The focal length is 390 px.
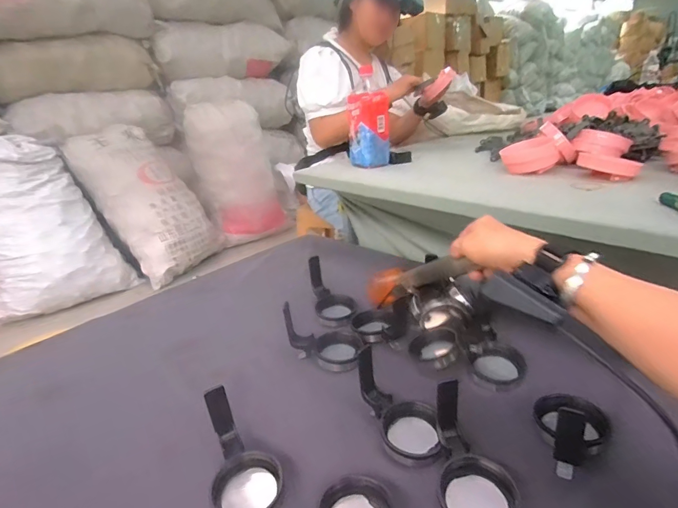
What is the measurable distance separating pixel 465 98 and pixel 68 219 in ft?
5.659

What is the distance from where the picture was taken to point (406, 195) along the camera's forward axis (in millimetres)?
680

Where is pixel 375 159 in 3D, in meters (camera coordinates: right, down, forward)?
(0.082, -0.211, 0.879)

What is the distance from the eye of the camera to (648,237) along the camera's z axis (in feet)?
1.514

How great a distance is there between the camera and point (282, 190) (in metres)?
2.284

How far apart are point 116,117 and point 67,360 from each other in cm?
189.0

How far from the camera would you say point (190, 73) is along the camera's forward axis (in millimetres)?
2292

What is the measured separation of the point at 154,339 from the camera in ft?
2.113

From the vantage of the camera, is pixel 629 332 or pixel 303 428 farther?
pixel 303 428

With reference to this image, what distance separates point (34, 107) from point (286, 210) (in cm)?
139.4

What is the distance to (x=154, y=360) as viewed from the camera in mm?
603

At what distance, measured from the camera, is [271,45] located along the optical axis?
99.50 inches

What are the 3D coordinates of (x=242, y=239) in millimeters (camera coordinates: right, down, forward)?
(-558, -81, 2263)

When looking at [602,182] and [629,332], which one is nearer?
[629,332]

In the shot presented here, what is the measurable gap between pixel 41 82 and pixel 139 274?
1104 millimetres

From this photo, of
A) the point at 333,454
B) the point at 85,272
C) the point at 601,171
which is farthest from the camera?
the point at 85,272

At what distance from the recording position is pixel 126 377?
1.888ft

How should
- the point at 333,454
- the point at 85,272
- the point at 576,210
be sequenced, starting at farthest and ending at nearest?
the point at 85,272 > the point at 576,210 > the point at 333,454

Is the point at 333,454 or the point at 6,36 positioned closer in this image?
the point at 333,454

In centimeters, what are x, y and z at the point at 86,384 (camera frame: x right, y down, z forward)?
(-36.1, 18.7, 56.4)

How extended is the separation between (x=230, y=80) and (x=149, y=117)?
1.691 feet

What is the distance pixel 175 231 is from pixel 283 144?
1034 mm

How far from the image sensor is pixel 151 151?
6.238 feet
